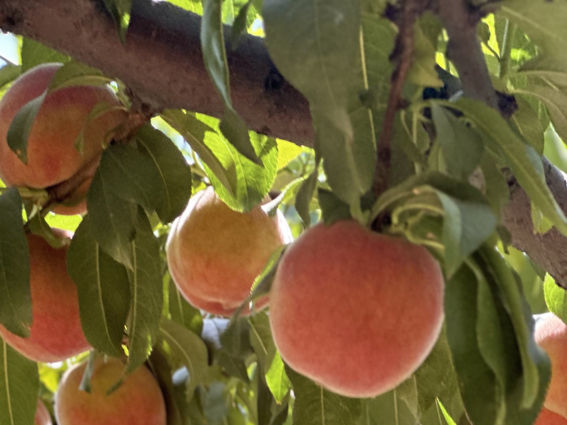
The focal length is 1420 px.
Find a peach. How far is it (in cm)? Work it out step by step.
Pixel: (356, 307)
Endpoints: (273, 280), (437, 336)
Apparent size = sqrt((437 - 273)^2 + (336 - 280)^2) = 173 px
Real size: about 6.9 cm
Depth = focal length * real size / apparent size = 1420 * 6.9 / 173 = 56.6 cm
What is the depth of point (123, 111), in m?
0.687
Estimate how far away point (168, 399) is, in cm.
91.6
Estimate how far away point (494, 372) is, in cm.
52.0
